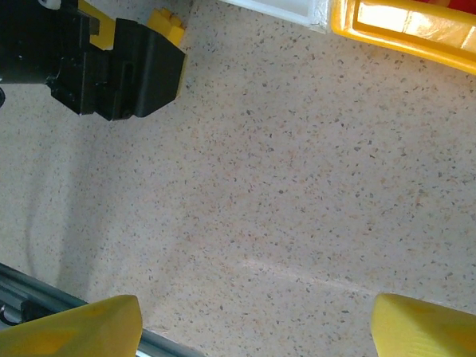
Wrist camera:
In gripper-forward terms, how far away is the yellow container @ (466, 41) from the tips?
11 cm
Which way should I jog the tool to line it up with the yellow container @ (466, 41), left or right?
Right
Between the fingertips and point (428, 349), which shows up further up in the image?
The fingertips
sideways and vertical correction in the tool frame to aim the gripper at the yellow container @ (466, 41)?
11 cm right, 7 cm up
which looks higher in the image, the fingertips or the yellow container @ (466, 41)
The yellow container @ (466, 41)
